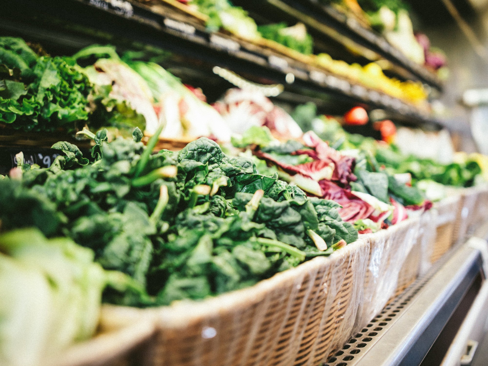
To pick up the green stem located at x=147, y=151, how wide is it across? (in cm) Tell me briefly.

Probably around 0.9 cm.

